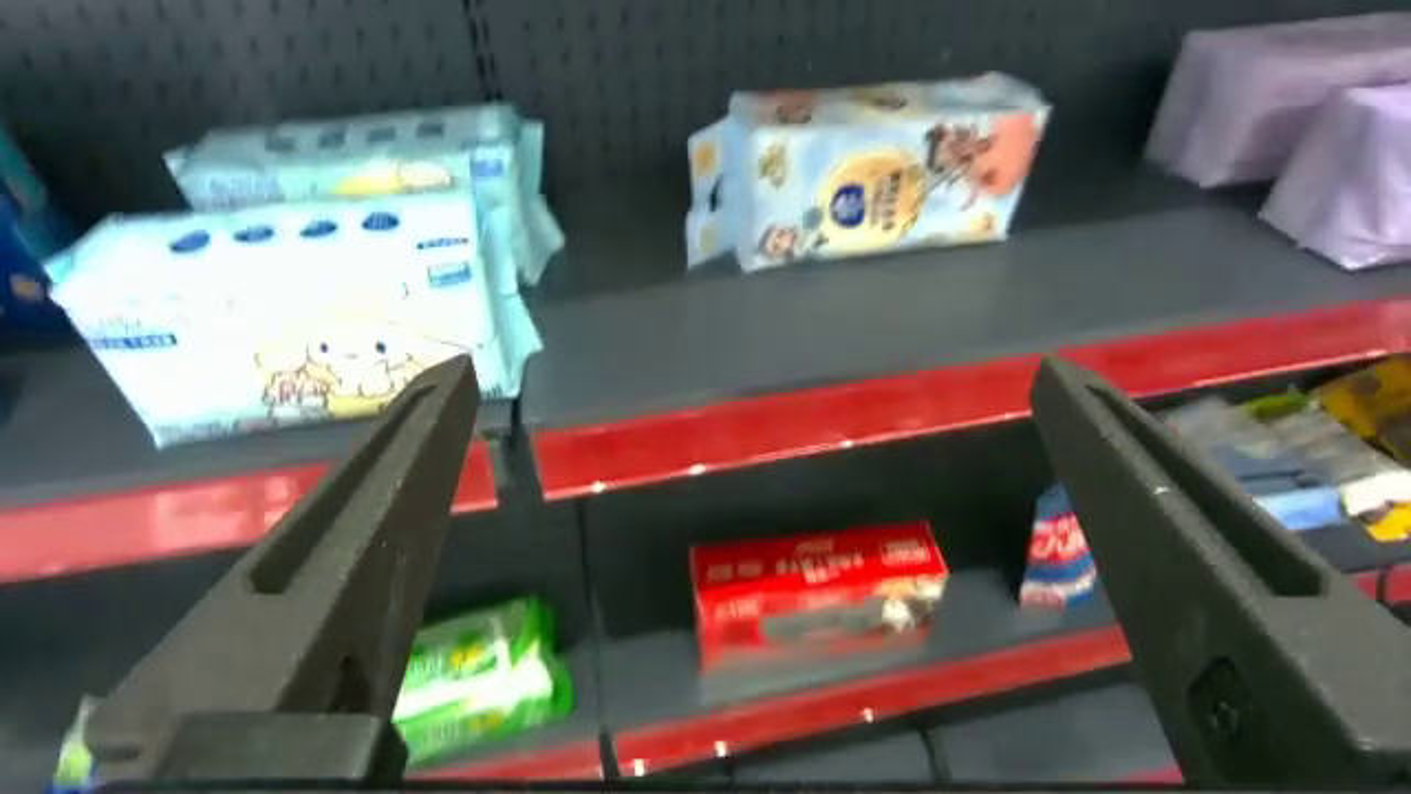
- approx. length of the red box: 0.237 m
